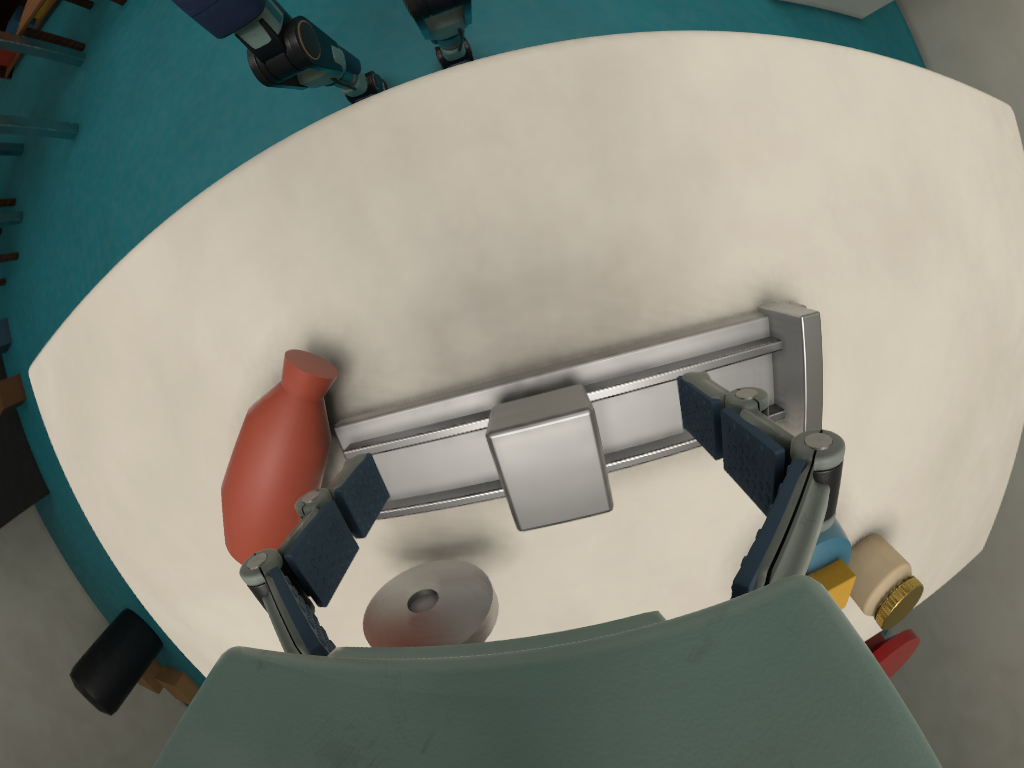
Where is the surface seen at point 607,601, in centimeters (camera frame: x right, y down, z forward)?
(9.0, 20.4, 33.0)

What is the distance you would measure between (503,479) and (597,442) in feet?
0.182

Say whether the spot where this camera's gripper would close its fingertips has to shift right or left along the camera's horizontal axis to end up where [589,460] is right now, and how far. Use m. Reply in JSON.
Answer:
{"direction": "right", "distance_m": 0.037}

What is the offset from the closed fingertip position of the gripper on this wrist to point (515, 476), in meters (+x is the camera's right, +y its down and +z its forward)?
(-0.004, 0.026, 0.047)

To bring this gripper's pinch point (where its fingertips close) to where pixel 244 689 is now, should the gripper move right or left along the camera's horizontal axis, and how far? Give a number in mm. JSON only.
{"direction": "left", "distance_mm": 45}

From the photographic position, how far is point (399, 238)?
244mm

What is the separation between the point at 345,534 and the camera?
0.135 m

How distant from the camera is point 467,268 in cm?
24.9

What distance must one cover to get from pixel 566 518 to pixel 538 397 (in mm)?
74

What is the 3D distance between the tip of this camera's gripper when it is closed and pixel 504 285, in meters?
0.122

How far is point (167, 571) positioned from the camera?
0.367m

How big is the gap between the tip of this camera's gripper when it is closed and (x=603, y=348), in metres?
0.119

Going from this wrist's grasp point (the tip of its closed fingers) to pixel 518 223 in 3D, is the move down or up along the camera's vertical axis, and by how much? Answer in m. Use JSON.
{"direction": "up", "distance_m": 0.127}

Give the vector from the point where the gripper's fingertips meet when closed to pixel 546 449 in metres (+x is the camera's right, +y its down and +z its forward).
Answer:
(0.013, 0.010, 0.041)

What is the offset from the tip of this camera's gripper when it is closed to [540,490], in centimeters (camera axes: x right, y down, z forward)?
(1.0, 3.5, 4.9)

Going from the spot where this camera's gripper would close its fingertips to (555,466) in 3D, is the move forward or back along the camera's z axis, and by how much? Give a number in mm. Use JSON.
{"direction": "forward", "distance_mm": 44}

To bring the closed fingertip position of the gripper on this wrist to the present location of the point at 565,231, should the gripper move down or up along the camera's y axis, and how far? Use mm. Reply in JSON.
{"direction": "up", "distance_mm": 122}

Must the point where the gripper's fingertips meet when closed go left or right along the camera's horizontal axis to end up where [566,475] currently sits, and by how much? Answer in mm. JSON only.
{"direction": "right", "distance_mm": 24}

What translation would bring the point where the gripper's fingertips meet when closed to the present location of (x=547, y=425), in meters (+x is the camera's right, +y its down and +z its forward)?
(0.013, -0.004, 0.037)

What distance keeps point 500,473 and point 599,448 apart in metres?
0.056
